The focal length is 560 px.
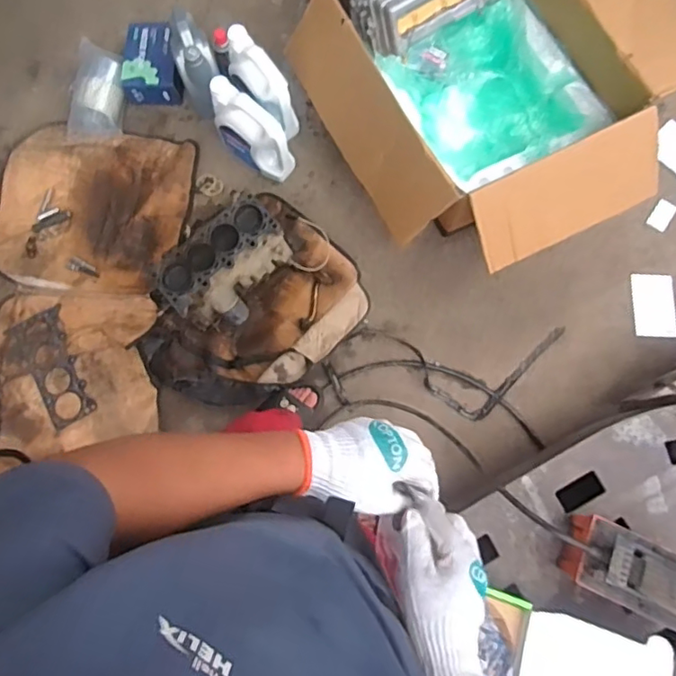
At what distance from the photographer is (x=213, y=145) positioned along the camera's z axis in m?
1.59

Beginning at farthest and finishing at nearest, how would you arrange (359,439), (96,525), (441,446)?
(441,446) → (359,439) → (96,525)

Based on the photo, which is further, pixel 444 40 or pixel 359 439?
pixel 444 40

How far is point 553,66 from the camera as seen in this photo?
56.95 inches

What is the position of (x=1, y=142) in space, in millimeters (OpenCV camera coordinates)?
(-1008, -583, 1545)

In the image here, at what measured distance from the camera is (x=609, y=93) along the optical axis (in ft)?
4.46

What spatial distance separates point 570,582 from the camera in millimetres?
1285

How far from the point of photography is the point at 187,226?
5.109 ft

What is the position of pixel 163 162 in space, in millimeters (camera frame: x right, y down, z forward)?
(-519, -519, 1559)

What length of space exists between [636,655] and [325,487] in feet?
3.28

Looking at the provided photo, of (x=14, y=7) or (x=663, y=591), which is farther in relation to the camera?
(x=14, y=7)

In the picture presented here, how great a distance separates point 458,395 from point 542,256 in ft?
1.49

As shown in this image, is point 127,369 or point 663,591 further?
point 127,369

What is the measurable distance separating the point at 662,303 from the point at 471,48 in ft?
2.91

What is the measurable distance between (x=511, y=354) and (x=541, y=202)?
42.3cm

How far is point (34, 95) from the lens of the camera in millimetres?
1544

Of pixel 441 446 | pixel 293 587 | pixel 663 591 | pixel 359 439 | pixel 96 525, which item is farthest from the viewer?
pixel 441 446

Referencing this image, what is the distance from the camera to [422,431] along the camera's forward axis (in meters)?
1.46

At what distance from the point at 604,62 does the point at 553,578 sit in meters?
1.19

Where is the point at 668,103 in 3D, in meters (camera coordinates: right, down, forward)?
(1.003, -0.720, 1.675)

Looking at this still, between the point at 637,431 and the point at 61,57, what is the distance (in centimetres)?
185.5

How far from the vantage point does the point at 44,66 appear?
60.43 inches

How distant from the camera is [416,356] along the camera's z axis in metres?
1.52
